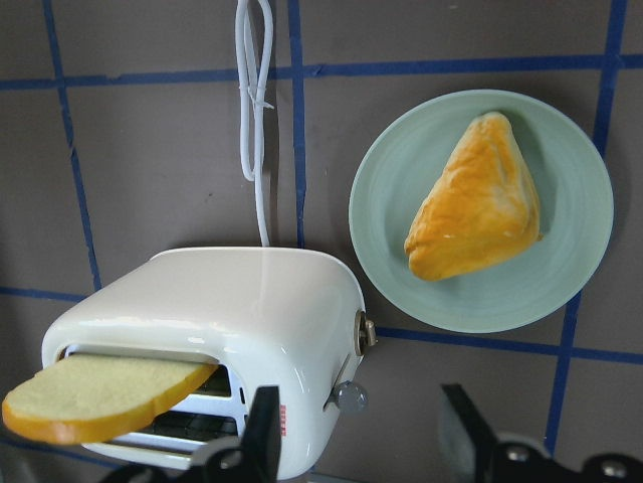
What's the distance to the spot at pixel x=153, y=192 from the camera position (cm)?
47.3

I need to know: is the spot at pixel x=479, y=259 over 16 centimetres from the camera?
Yes.

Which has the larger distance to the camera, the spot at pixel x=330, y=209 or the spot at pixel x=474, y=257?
spot at pixel x=330, y=209

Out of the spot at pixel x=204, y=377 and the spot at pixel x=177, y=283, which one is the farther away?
spot at pixel x=177, y=283

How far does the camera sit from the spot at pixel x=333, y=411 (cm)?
32.5

